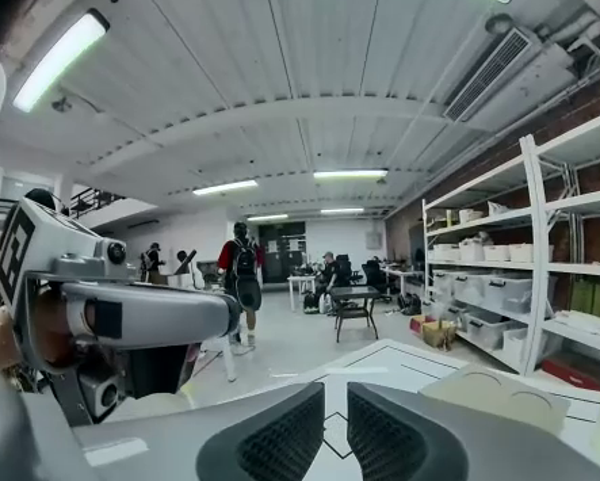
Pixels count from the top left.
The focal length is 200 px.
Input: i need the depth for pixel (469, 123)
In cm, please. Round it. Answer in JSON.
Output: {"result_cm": 173}
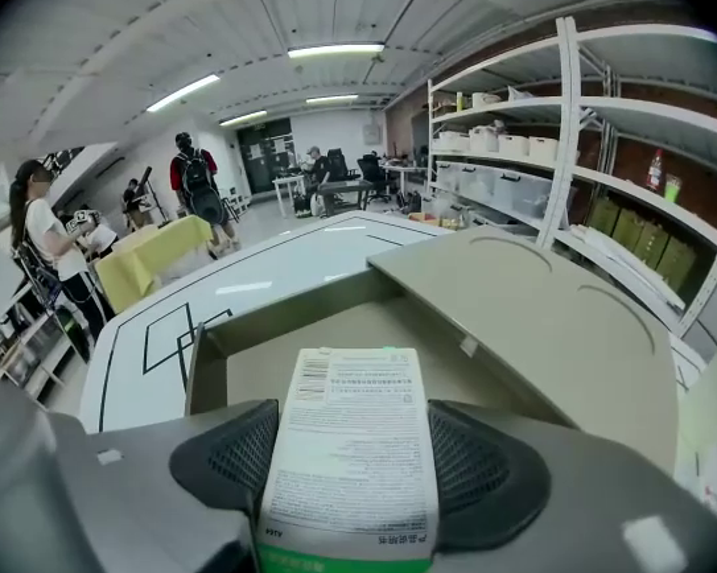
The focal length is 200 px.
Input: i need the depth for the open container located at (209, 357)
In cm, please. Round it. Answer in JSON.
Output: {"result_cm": 12}
